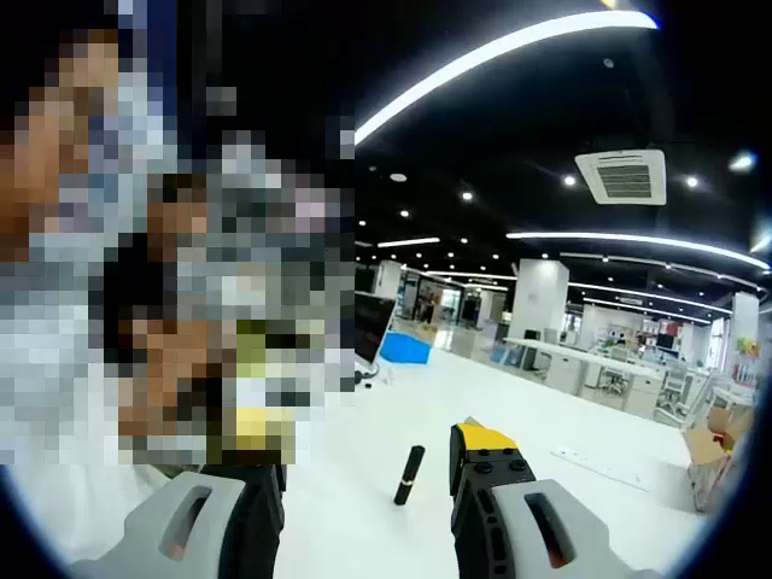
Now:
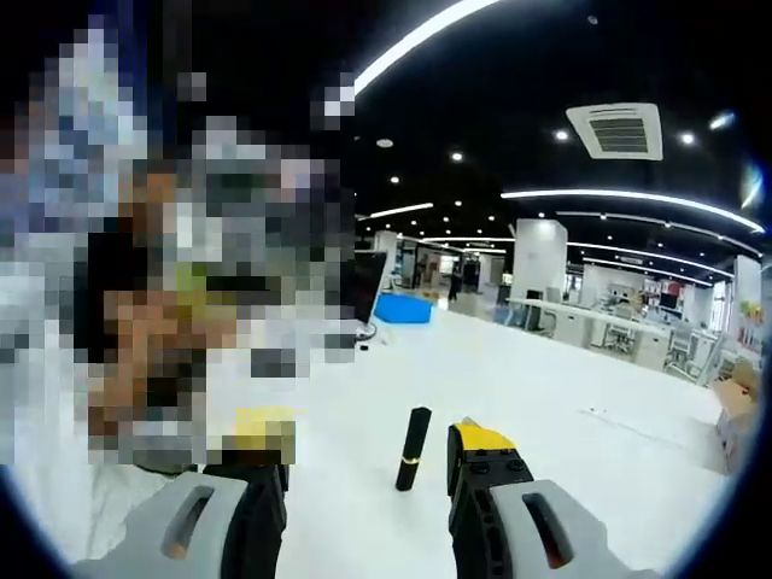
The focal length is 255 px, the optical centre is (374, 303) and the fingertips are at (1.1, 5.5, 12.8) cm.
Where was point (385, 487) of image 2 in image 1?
[383, 502]
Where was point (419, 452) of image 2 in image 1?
[413, 477]
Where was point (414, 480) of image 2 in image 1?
[408, 498]
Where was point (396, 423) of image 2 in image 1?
[394, 455]
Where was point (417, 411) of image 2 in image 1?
[415, 449]
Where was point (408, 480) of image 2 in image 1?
[404, 497]
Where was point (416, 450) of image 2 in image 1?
[412, 474]
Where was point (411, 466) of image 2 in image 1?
[407, 487]
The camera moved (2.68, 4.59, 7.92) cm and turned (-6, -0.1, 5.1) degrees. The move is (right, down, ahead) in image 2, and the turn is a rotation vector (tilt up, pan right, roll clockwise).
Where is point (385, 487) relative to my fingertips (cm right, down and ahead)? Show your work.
Match in image 1: (383, 502)
Lens distortion: too large to triangulate
Depth by eye ≈ 21.5 cm
Right of the camera ≈ 1.1 cm
Down from the camera ≈ 19.2 cm
Offset = (right, down, depth) - fingertips = (1.1, 19.2, 21.5) - (1.1, 5.5, 12.8) = (0.0, 13.7, 8.7) cm
Between the fingers? no
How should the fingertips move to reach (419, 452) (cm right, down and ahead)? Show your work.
Match in image 1: (413, 477)
Lens distortion: too large to triangulate
Depth by eye ≈ 19.3 cm
Right of the camera ≈ 3.9 cm
Down from the camera ≈ 13.0 cm
Offset = (right, down, depth) - fingertips = (3.9, 13.0, 19.3) - (1.1, 5.5, 12.8) = (2.8, 7.5, 6.5) cm
Between the fingers? no
